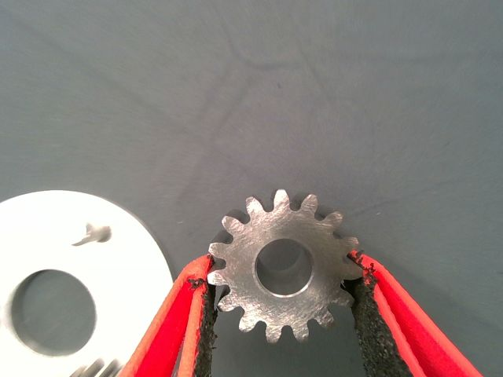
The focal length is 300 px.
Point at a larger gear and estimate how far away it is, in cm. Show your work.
Position in the image: (280, 310)
Opposite edges: (246, 206), (317, 321)
Size in pixels = √((317 − 246)² + (321 − 206)²) = 135 px
Real size ≈ 3.7 cm
Depth = focal length × real size ÷ size in pixels = 300 × 3.7 ÷ 135 = 8.2 cm
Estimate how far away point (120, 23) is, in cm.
18.8
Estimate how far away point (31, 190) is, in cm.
18.0
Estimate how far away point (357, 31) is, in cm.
18.7
